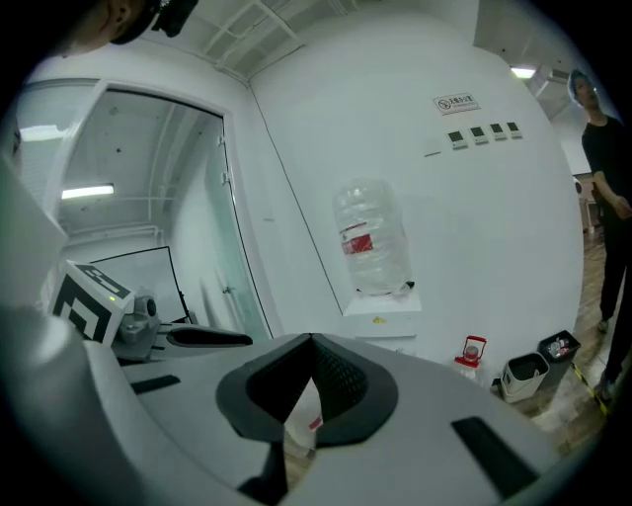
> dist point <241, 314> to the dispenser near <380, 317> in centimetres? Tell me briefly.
My estimate is 132 centimetres.
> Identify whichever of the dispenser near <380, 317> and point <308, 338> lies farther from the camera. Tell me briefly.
I'd go with the dispenser near <380, 317>.
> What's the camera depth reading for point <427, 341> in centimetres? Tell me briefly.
It's 67 centimetres away.
